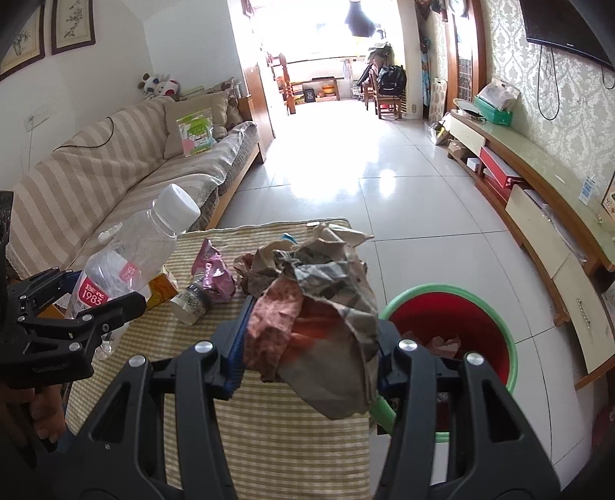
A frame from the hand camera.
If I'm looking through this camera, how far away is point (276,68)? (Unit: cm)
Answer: 288.2 cm
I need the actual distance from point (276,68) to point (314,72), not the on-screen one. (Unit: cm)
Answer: 103.4 cm
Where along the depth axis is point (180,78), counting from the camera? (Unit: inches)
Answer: 57.7 in
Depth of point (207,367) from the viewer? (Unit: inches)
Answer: 2.7 in
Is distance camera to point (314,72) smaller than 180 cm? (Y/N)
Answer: N
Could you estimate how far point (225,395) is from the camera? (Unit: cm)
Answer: 6.1 cm
